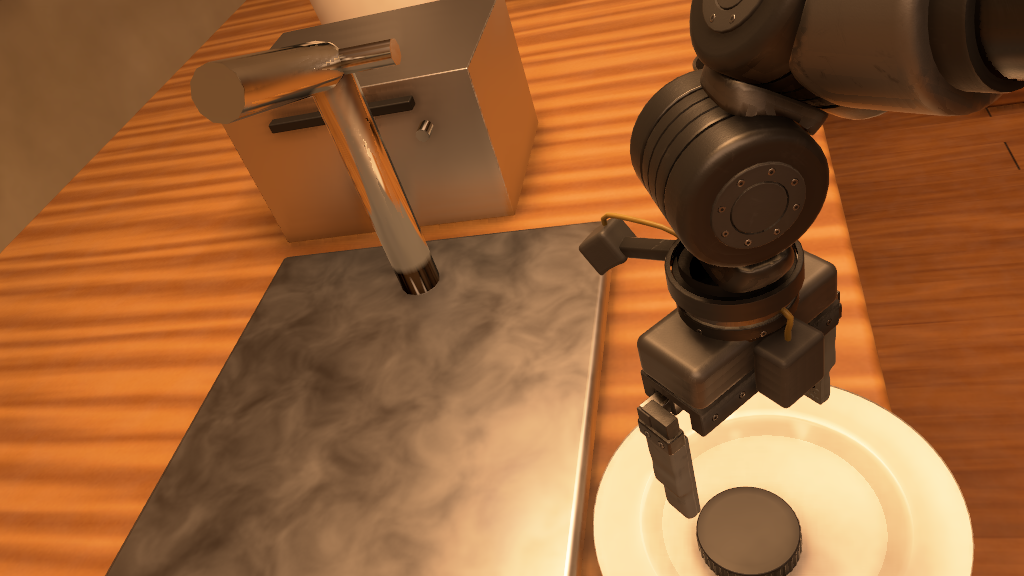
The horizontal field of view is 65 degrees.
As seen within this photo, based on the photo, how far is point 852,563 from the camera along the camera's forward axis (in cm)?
55.1

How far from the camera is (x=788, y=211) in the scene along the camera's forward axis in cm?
35.2

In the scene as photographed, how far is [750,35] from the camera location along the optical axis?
0.31 metres

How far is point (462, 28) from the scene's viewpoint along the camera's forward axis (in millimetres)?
946

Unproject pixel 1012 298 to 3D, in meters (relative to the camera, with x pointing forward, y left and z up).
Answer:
(1.858, -1.163, -0.024)

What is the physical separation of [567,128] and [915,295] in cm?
125.1

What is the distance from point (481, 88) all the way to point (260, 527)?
1.682 ft

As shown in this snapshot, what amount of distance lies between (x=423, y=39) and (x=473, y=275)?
0.986ft

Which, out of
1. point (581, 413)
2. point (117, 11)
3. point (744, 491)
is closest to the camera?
point (744, 491)

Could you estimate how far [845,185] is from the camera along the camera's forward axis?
2.32 m

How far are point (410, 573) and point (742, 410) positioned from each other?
0.30 meters

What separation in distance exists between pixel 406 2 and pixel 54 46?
5.568 feet

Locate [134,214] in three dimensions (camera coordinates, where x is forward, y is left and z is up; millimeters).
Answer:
(1264, 597, 116)

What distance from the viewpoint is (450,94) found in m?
0.88

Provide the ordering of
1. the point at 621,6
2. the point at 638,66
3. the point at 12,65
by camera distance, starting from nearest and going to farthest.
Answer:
the point at 638,66
the point at 621,6
the point at 12,65

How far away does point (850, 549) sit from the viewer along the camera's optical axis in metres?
0.56

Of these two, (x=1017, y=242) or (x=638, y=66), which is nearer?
(x=638, y=66)

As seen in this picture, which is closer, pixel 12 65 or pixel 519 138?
pixel 519 138

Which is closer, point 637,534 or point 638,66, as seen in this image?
point 637,534

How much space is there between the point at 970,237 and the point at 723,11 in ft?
6.65

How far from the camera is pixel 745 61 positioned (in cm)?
31.4

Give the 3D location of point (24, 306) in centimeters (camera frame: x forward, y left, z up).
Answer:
(113.6, 69.2, -2.6)

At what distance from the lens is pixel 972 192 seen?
84.98 inches
